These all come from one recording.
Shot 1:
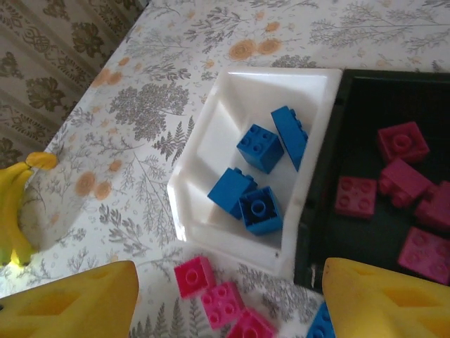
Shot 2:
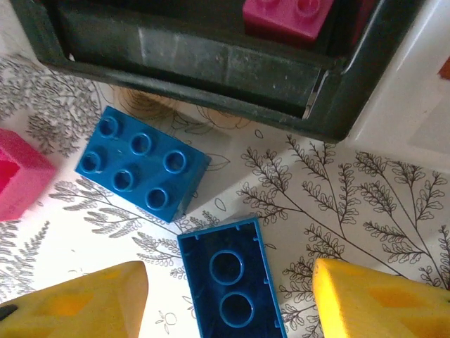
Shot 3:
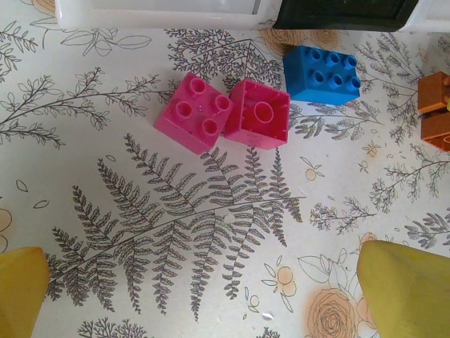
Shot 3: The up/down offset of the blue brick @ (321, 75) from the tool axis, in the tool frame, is 2.5 cm up.
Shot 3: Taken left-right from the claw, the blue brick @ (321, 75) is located 7.9 cm right.
